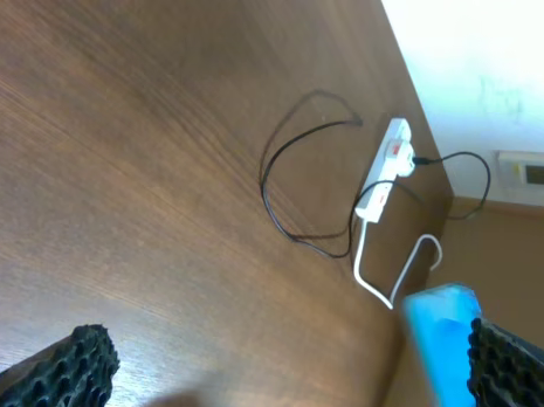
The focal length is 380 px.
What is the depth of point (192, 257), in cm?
41.9
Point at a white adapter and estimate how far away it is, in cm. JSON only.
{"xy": [391, 165], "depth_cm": 68.1}
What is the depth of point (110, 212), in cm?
34.1
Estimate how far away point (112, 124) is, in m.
0.330
